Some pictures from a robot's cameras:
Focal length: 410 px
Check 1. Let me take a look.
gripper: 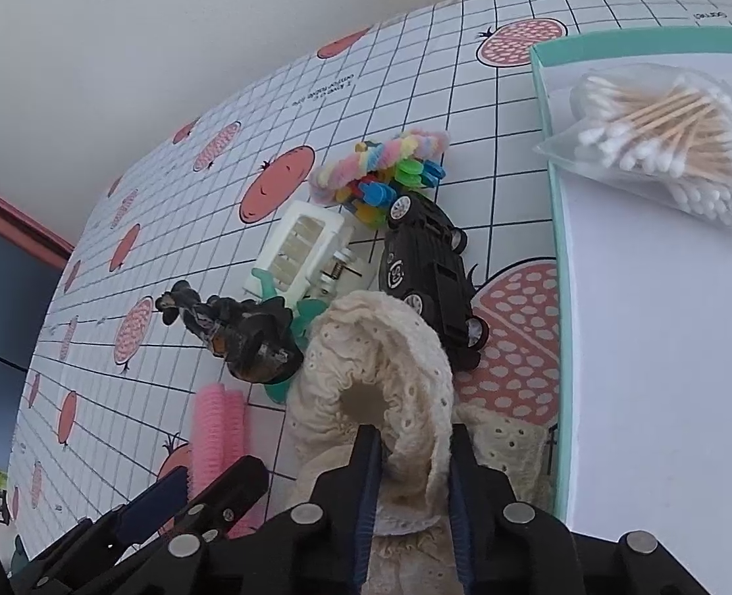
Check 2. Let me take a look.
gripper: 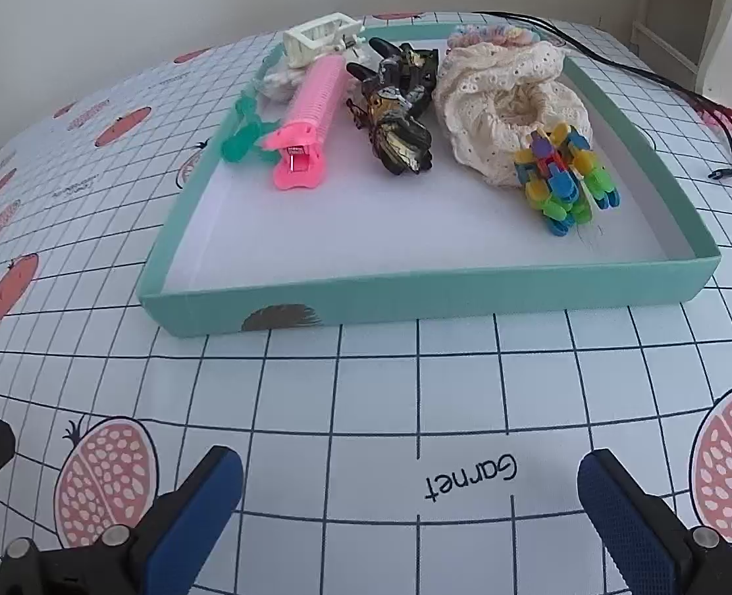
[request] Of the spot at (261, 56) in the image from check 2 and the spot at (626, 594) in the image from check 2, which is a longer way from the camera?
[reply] spot at (261, 56) in the image from check 2
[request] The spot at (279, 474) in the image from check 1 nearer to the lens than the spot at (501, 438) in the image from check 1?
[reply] no
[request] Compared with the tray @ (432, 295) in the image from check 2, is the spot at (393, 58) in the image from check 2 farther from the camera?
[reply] yes
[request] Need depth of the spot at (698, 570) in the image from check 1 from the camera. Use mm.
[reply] 66
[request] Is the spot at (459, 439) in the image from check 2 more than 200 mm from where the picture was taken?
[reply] no
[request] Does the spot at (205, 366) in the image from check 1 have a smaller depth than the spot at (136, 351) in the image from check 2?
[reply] no
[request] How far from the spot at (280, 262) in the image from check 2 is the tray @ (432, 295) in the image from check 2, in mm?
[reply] 76
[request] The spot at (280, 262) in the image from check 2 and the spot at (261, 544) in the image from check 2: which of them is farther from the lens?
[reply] spot at (280, 262) in the image from check 2
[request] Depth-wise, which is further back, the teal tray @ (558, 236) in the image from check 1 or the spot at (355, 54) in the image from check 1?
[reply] spot at (355, 54) in the image from check 1
